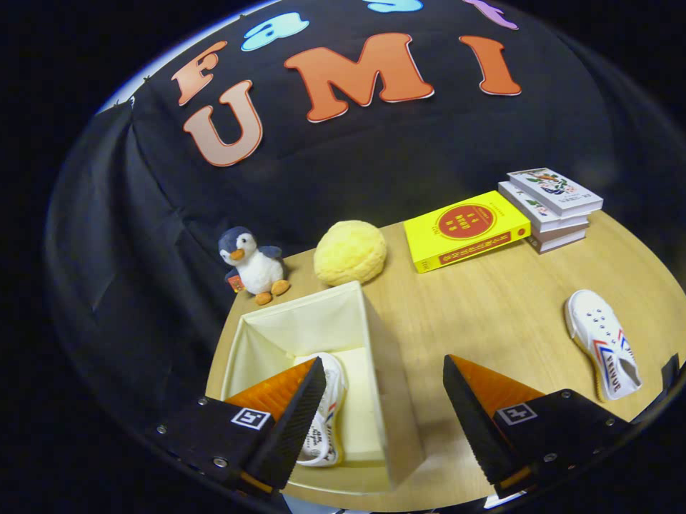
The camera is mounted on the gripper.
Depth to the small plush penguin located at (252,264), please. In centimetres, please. I'd estimate 57.9 cm.
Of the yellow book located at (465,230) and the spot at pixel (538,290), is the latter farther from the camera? no
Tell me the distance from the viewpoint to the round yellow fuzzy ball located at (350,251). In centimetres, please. Close to 46.2 cm.
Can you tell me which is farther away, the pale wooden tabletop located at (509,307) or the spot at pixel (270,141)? That would be the spot at pixel (270,141).
